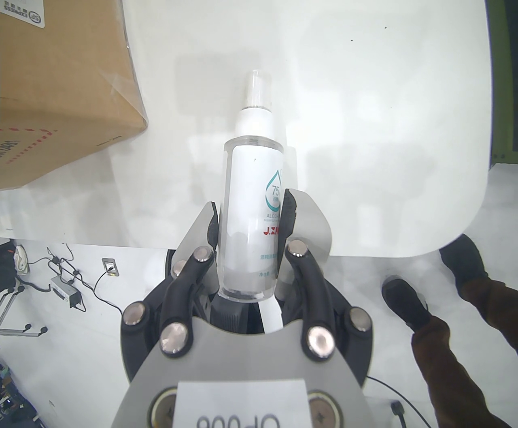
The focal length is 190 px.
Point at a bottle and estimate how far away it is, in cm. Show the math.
Pixel: (251, 210)
Opposite edges: (225, 184), (281, 188)
Size in the image = √((281 − 225)² + (188 − 184)²) = 56 px
Actual size ≈ 3.3 cm
Distance from the camera = focal length × actual size ÷ size in the image = 190 × 3.3 ÷ 56 = 11.2 cm
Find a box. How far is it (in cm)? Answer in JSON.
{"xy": [71, 100], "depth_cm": 11.0}
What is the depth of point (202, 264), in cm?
8.2
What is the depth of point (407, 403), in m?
0.79
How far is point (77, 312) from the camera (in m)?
1.42
